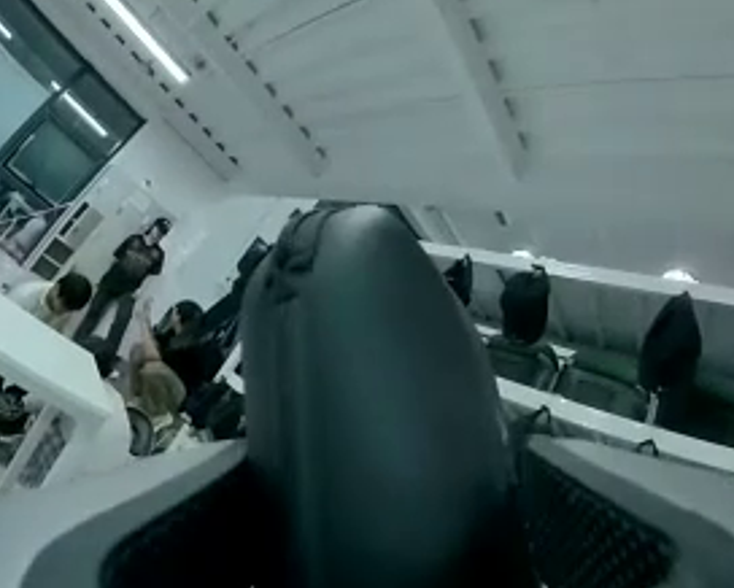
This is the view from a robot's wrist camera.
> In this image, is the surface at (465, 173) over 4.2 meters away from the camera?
No.
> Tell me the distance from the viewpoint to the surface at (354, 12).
Around 1.94 meters.
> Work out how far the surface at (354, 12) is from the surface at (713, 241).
Around 2.51 meters.
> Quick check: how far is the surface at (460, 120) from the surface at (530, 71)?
Around 0.61 meters.
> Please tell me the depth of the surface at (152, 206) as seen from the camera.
Around 3.96 meters.
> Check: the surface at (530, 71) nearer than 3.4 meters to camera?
Yes.
